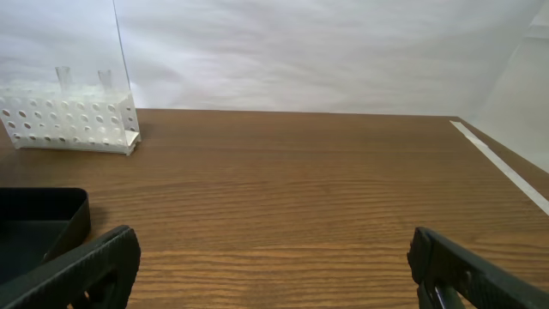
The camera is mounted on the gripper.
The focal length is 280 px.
how far sideways is the rack near (69, 120) from the tool tip
Use millimetres. Number only. Positive means left.
324
Give the along-axis distance from the fingertip plane to the rack near (69, 120). Use millimetres. Number only.
287
